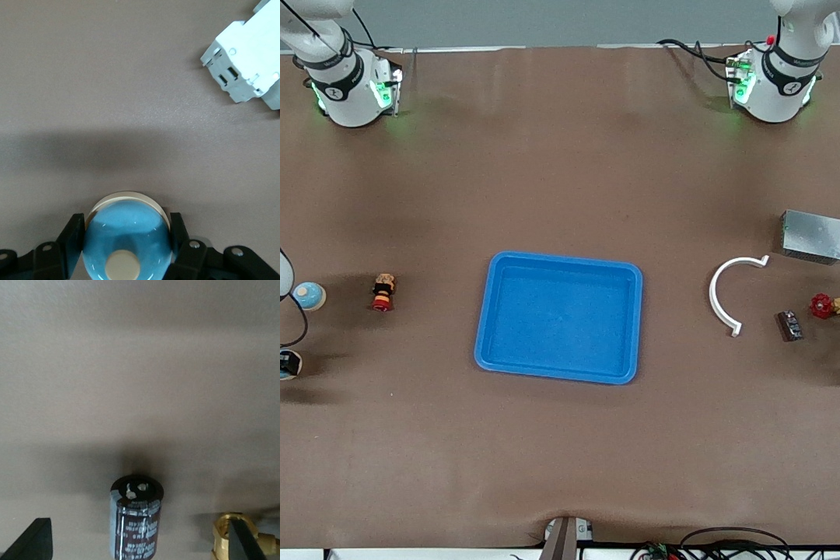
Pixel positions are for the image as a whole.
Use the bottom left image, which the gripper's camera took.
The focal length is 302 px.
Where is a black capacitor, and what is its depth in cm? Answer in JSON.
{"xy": [136, 520], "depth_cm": 16.3}
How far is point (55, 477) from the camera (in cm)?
18.7
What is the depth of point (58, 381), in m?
0.160
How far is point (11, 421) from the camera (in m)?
0.171
